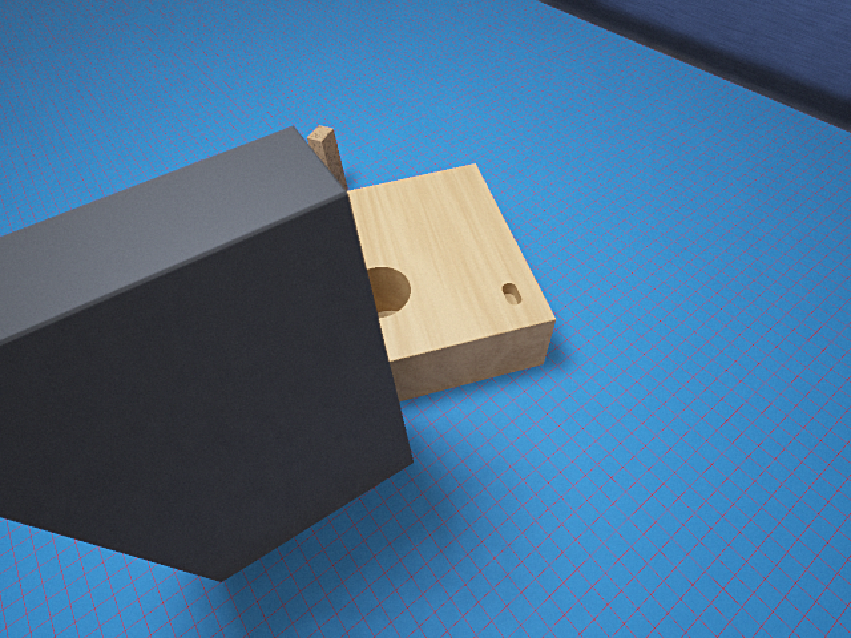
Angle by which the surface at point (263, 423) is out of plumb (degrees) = 0 deg
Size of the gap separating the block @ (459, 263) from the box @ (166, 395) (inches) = 0.3 inches
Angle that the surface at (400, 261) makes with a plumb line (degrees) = 90 deg
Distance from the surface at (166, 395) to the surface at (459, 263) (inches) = 9.1 inches
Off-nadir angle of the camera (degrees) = 35 deg
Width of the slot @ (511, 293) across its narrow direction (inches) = 0.4 inches
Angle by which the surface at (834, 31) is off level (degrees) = 90 deg
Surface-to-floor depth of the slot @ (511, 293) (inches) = 0.5 inches
